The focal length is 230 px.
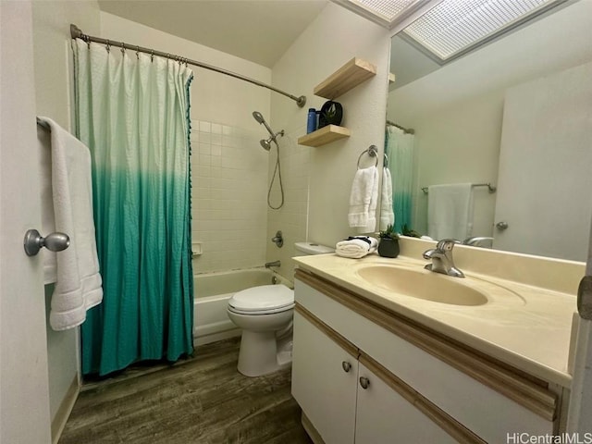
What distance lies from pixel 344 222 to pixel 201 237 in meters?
1.36

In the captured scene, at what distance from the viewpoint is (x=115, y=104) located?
1340 mm

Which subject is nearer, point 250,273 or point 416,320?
point 416,320

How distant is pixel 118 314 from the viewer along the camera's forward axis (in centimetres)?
137

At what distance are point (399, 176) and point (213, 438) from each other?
151 cm

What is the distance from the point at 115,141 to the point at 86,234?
0.61m

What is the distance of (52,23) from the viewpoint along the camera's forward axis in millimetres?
1019

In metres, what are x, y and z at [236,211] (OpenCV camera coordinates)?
(-0.59, -0.11, 2.30)

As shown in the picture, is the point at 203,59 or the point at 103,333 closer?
the point at 103,333

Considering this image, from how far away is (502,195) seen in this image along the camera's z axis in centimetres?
82

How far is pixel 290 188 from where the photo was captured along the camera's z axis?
2037 mm

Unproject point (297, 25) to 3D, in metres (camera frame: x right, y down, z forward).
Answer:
(0.01, -1.47, 1.73)

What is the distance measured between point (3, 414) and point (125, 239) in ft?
3.57

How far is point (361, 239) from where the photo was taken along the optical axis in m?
1.18

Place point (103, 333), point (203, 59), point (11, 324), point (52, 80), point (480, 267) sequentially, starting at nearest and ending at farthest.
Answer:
1. point (11, 324)
2. point (480, 267)
3. point (52, 80)
4. point (103, 333)
5. point (203, 59)

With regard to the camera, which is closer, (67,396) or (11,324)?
(11,324)

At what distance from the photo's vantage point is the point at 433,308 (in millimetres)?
563

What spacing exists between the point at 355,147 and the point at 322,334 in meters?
1.04

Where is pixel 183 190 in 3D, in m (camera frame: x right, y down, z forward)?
(-0.73, -0.21, 1.50)

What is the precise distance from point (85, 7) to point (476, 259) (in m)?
2.48

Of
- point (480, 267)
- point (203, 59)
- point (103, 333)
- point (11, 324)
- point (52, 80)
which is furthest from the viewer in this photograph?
point (203, 59)

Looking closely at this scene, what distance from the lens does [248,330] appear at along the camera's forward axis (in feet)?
4.66

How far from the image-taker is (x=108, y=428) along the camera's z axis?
106cm
